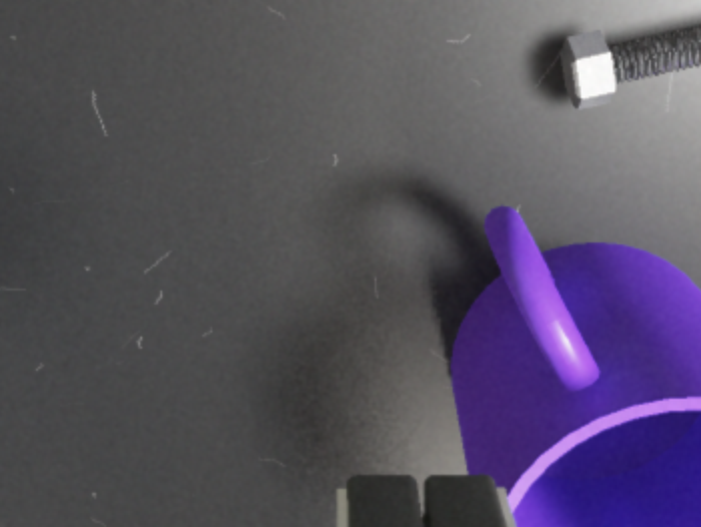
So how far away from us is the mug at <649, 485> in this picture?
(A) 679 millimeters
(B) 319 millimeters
B
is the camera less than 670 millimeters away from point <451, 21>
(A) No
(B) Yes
B
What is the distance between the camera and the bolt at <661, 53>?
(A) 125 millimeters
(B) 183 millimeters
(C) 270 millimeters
C
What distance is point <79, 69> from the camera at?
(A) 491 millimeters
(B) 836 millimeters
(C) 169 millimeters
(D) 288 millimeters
D
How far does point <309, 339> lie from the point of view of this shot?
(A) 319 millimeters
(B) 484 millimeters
A
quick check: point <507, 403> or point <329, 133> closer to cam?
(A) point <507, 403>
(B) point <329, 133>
A
